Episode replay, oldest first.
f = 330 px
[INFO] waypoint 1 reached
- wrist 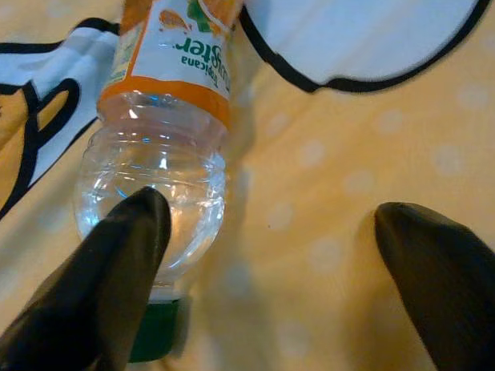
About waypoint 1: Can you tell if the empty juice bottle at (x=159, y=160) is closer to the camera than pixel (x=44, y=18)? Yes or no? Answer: Yes.
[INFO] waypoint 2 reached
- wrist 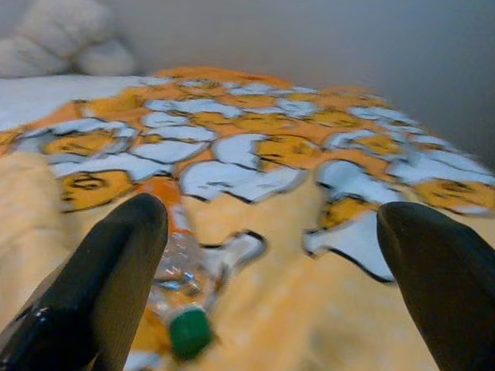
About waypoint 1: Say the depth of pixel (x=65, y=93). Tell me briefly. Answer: It's about 153 mm away.
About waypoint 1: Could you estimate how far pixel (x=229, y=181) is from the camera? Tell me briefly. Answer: Roughly 129 mm from the viewpoint.
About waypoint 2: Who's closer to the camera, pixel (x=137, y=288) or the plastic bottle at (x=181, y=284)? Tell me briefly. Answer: Looks like pixel (x=137, y=288).
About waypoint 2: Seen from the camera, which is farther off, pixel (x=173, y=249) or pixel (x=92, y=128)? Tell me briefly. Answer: Pixel (x=92, y=128) is further away.
